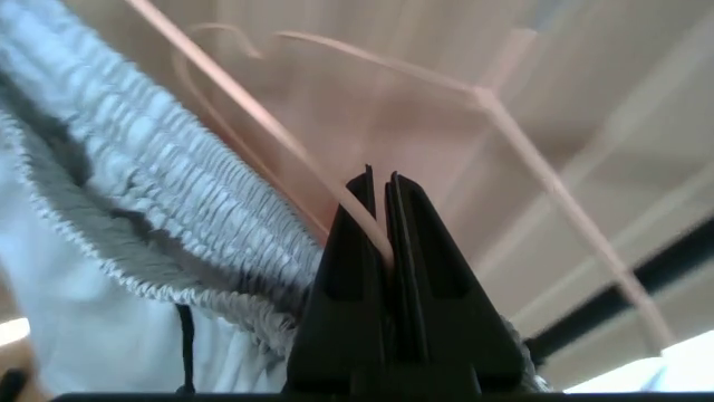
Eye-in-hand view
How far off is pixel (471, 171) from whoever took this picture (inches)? approx. 22.3 inches
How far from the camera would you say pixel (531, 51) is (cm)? approx. 41.7 centimetres
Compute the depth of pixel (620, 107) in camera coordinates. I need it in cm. approx. 50.0 centimetres
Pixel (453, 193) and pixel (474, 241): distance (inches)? approx. 6.3 inches
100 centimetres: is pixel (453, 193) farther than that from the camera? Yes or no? no
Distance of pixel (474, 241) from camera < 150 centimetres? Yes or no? yes
